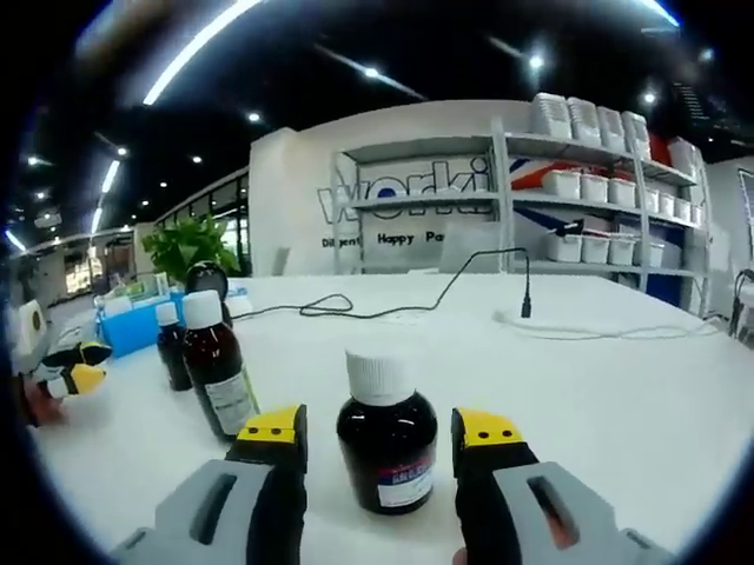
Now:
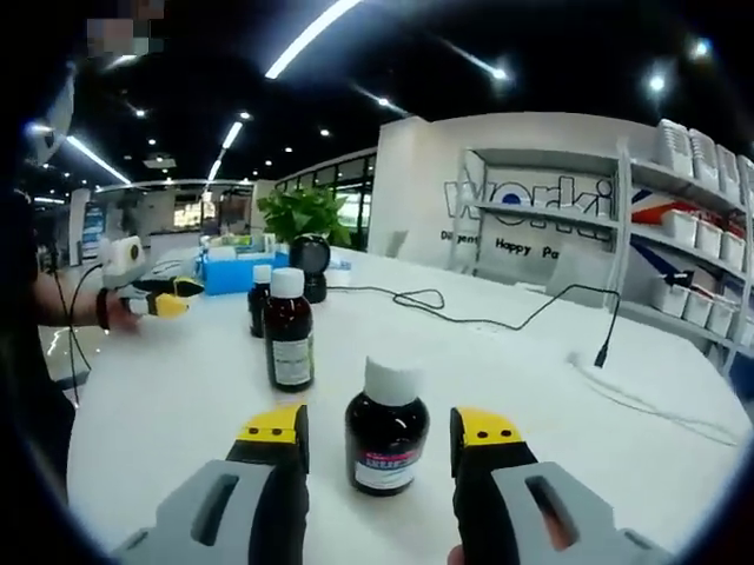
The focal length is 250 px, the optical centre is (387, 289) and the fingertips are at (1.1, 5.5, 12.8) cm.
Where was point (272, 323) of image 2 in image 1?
[197, 365]
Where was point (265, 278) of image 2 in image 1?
[170, 318]
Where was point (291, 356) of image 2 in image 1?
[230, 397]
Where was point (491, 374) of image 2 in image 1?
[432, 354]
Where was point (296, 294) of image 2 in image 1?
[216, 320]
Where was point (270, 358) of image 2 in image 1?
[207, 407]
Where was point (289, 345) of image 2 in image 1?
[224, 385]
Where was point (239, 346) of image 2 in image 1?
[167, 406]
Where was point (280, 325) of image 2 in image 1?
[207, 365]
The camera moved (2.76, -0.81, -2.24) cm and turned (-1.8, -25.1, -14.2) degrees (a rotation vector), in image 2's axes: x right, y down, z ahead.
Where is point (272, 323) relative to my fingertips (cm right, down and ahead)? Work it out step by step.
In image 1: (197, 365)
Lens distortion: too large to triangulate
Depth ~ 19.7 cm
Right of the camera ~ -9.8 cm
Down from the camera ~ 2.9 cm
Offset = (right, down, depth) - fingertips = (-9.8, 2.9, 19.7) - (1.1, 5.5, 12.8) = (-10.9, -2.6, 6.9) cm
Would closing now pinch that exact spot? no
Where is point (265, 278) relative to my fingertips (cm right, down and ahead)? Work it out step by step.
In image 1: (170, 318)
Lens distortion: too large to triangulate
Depth ~ 31.1 cm
Right of the camera ~ -16.5 cm
Down from the camera ~ -1.5 cm
Offset = (right, down, depth) - fingertips = (-16.5, -1.5, 31.1) - (1.1, 5.5, 12.8) = (-17.6, -7.0, 18.3) cm
Would closing now pinch that exact spot? no
